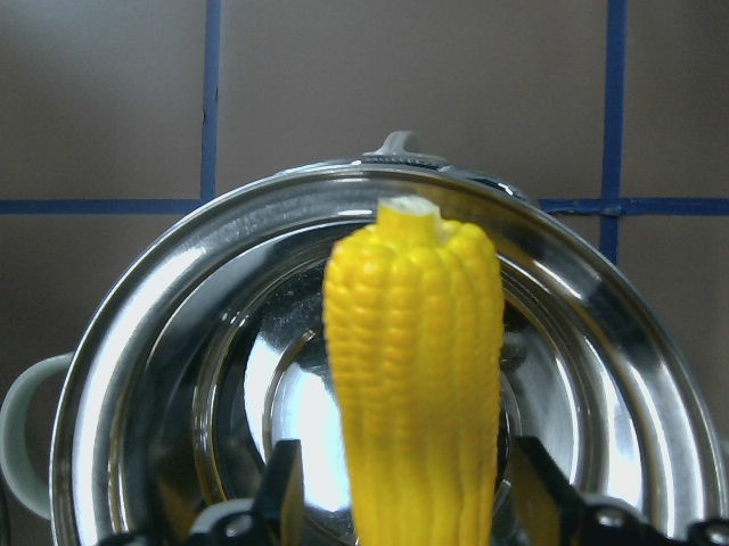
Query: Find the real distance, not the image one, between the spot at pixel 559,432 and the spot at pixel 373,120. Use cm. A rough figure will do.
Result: 20 centimetres
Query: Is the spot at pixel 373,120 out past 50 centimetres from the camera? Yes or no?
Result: No
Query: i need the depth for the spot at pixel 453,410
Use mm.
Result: 156 millimetres
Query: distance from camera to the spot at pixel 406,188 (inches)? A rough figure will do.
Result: 7 inches
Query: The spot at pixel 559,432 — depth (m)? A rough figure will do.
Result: 0.23 metres
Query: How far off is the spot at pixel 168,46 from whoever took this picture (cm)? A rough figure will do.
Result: 34 centimetres
